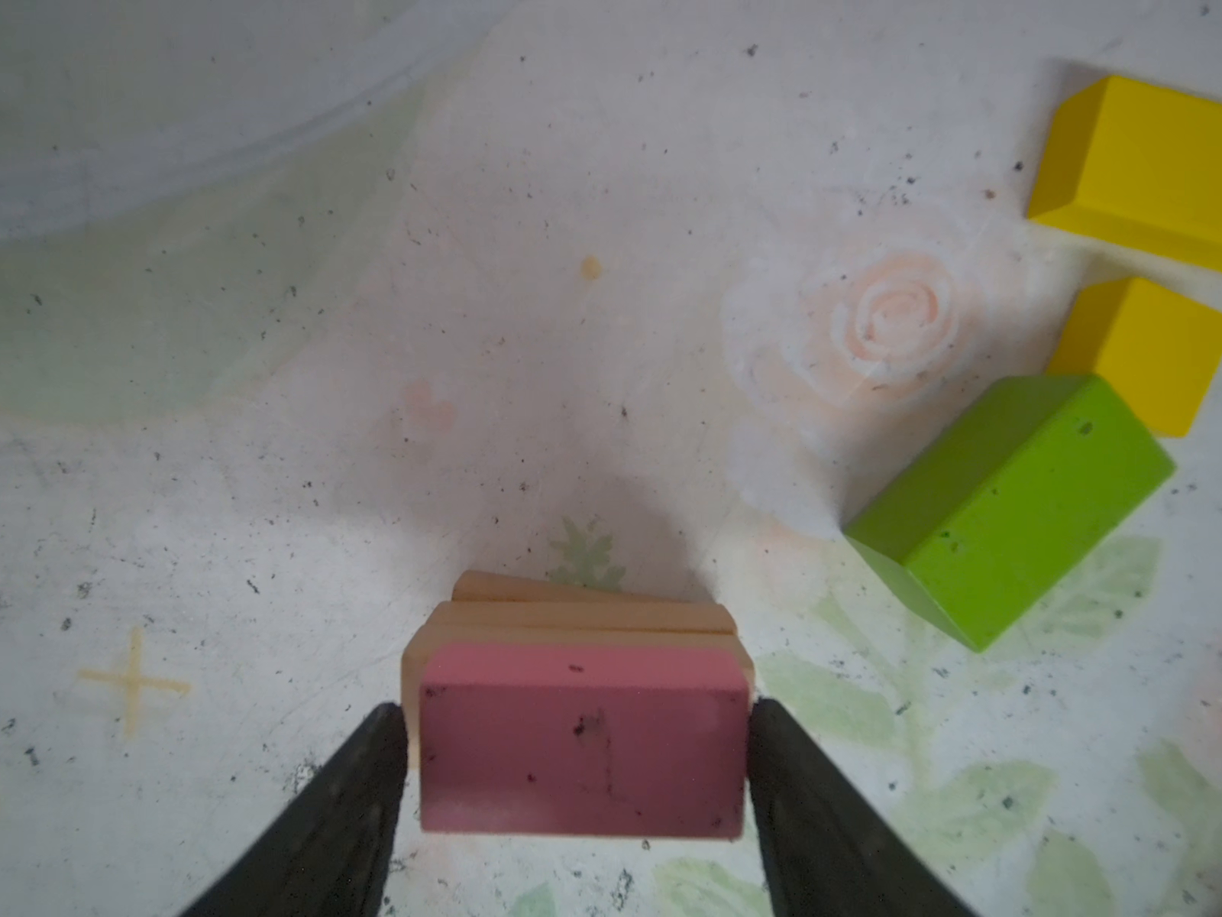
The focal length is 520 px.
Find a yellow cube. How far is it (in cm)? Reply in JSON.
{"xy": [1181, 176], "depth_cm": 12.7}
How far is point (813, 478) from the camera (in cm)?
14.8
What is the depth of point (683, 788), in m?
0.094
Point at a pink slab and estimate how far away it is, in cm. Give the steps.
Position in the image: (570, 740)
Opposite edges: (420, 735), (744, 743)
Size in pixels = √((744 - 420)² + (743 - 735)²) = 324 px
Real size ≈ 5.9 cm
Distance = focal length × real size / size in pixels = 520 × 5.9 / 324 = 9.5 cm
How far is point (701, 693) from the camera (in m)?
0.092
